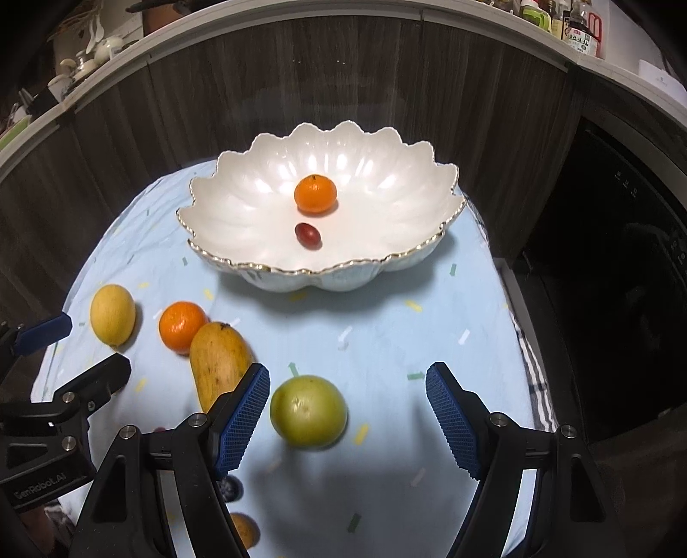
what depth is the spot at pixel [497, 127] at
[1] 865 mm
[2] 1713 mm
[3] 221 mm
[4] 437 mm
4
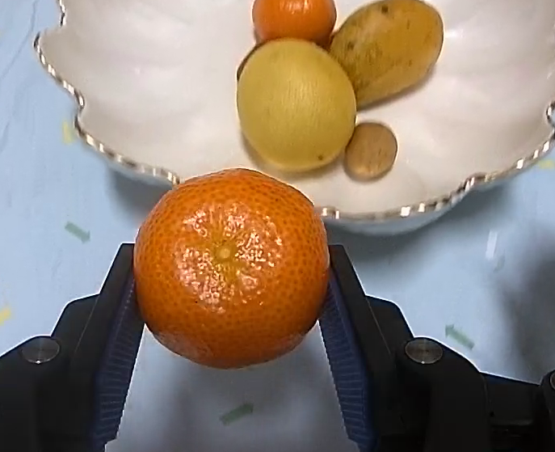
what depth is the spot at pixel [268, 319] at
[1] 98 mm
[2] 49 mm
1
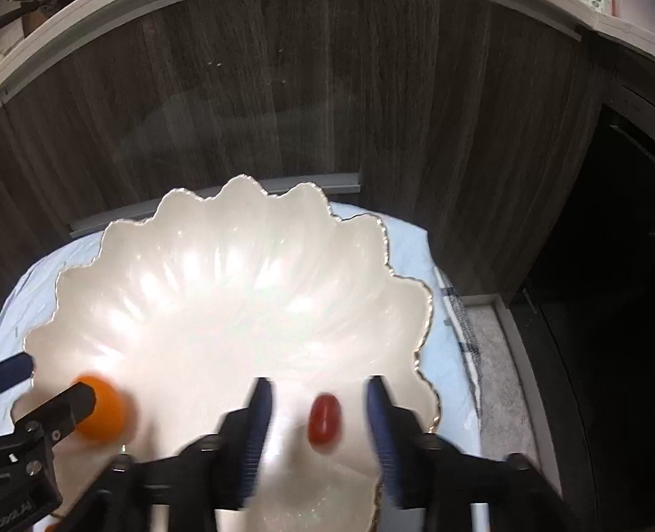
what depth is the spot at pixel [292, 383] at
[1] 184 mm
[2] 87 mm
1
